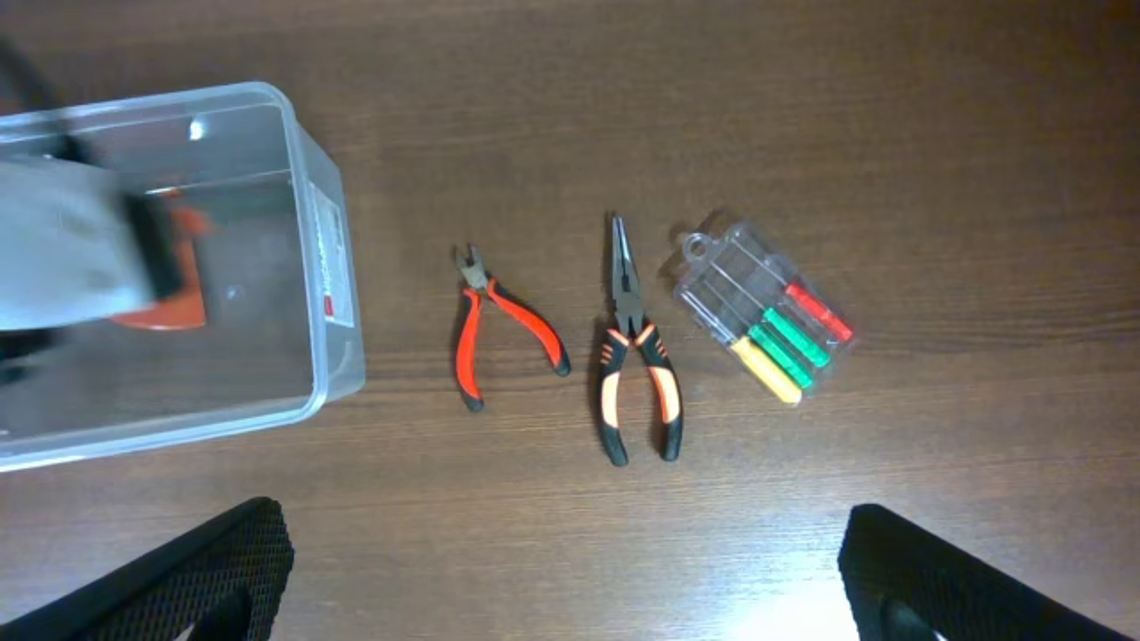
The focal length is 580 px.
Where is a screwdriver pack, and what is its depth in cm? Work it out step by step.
Location: (766, 314)
Opposite edges: (686, 237), (827, 371)
Size in pixels = √((827 - 686)² + (371 - 237)²) = 195 px
Physical size ≈ 13.3 cm
Depth = focal length · physical size / size in pixels = 580 · 13.3 / 195 = 39.6 cm
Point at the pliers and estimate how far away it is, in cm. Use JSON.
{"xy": [481, 282], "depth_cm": 39.6}
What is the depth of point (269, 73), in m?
0.416
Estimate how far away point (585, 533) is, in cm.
39.4
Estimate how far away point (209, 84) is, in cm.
41.5
